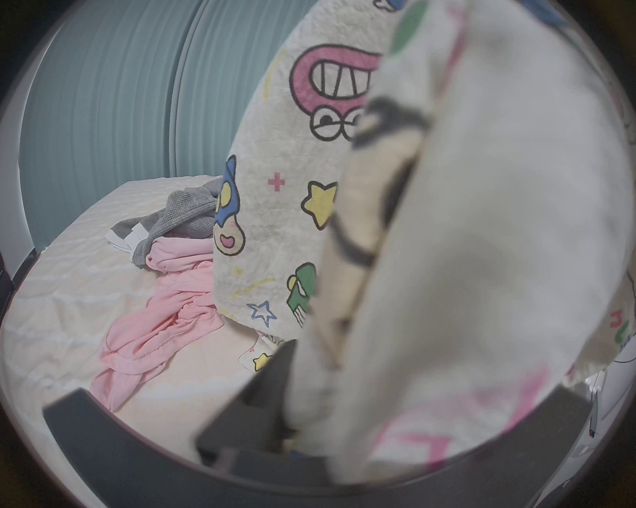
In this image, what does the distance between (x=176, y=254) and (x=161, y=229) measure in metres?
0.040

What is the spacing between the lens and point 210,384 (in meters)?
0.122

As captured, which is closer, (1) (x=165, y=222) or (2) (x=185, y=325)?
(2) (x=185, y=325)

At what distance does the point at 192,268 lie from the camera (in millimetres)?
203

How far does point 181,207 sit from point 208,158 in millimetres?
1214

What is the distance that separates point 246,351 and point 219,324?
47 mm

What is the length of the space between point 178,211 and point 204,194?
5.5 cm

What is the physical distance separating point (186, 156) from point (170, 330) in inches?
53.20

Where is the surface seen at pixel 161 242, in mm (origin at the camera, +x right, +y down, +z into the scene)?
(-202, -15, 174)

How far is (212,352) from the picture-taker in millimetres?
150

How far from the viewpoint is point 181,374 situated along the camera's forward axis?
0.391 ft

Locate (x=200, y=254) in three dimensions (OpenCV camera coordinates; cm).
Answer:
(-16.2, 0.0, 21.1)

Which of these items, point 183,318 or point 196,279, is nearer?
point 183,318

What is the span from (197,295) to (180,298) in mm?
22

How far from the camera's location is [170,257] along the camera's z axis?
18.1cm

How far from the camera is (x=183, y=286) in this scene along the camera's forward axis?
175 millimetres

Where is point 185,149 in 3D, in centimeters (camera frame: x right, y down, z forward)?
(-92.7, -72.9, 89.5)

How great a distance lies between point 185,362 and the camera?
0.426 feet

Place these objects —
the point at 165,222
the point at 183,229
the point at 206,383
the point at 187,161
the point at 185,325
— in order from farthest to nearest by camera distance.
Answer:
the point at 187,161 → the point at 183,229 → the point at 165,222 → the point at 185,325 → the point at 206,383

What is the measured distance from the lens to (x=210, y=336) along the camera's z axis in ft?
0.537

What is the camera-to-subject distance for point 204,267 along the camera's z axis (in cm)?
20.9

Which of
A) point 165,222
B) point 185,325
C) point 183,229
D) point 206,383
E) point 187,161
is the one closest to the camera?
point 206,383

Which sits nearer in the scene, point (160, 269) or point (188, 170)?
point (160, 269)
